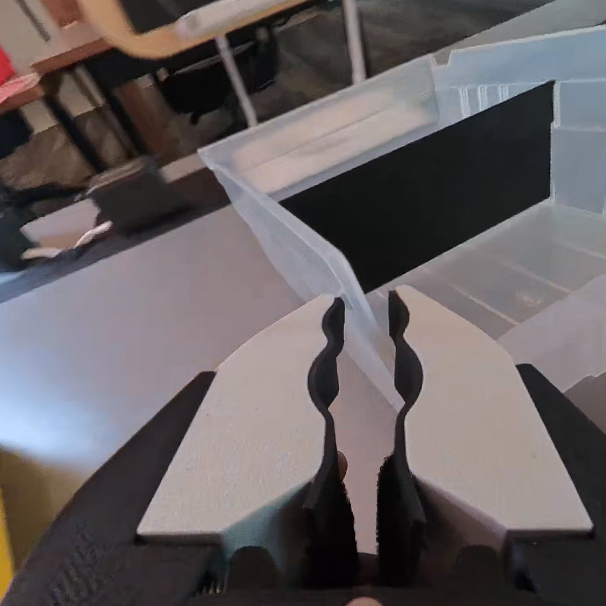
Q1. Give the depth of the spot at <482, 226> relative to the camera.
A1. 274 millimetres

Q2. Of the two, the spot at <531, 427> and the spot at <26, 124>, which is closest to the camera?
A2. the spot at <531, 427>

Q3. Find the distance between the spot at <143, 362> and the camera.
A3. 370 millimetres

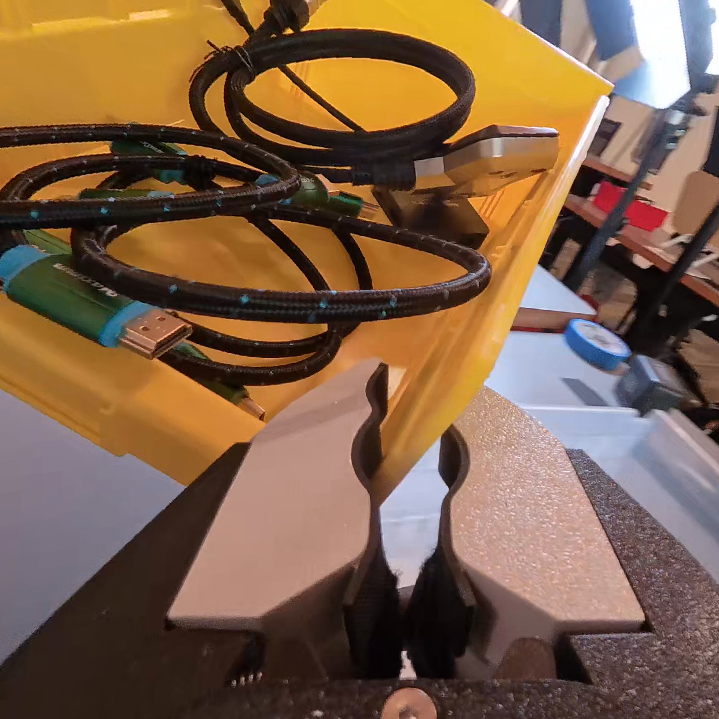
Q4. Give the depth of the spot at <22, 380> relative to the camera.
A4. 129 millimetres

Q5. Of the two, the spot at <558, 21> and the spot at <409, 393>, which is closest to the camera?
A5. the spot at <409, 393>

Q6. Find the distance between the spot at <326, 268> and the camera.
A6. 235 millimetres

